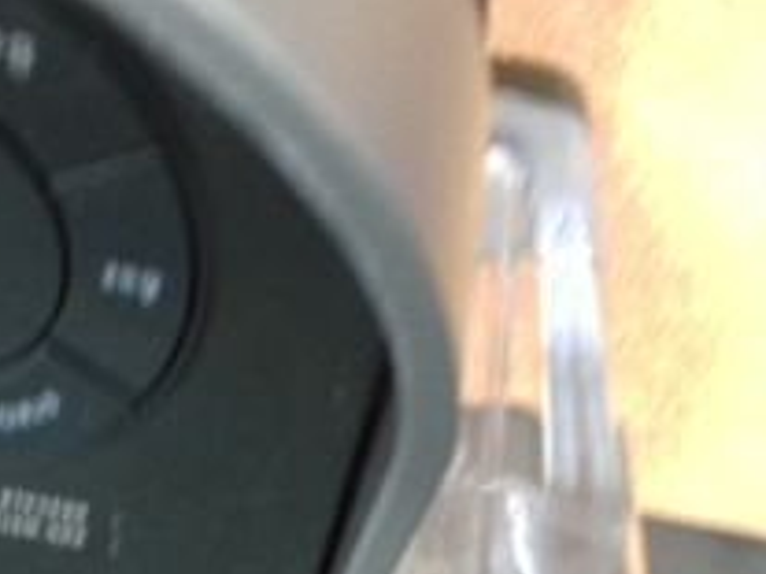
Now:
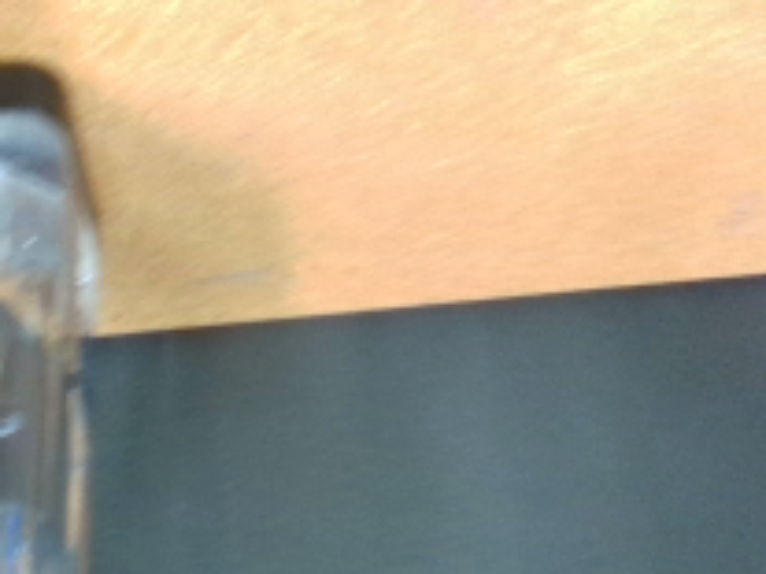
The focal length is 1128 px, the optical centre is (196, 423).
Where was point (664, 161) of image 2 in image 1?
out of view
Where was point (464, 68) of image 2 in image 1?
out of view
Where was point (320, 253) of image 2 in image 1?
[736, 431]
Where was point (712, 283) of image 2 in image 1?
out of view
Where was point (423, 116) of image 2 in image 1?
out of view
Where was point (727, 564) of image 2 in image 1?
out of view
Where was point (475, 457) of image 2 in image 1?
out of view
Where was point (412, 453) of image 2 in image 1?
out of view
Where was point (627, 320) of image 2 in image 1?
out of view
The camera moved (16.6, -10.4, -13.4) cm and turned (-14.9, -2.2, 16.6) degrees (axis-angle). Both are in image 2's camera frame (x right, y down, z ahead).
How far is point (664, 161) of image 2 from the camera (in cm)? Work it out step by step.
In image 1: out of view, so can't triangulate
Estimated depth ≈ 55.4 cm
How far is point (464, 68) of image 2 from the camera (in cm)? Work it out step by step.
In image 1: out of view, so can't triangulate
Estimated depth ≈ 50.0 cm
